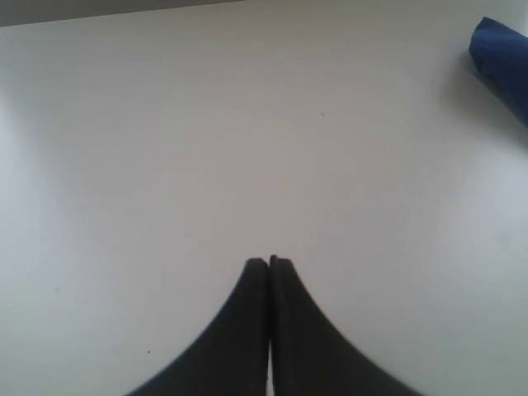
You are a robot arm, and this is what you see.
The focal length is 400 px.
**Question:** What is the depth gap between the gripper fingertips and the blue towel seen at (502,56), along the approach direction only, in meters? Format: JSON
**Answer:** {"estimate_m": 0.335}

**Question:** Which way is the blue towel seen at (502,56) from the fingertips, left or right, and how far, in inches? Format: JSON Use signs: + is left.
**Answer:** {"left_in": -9.5}

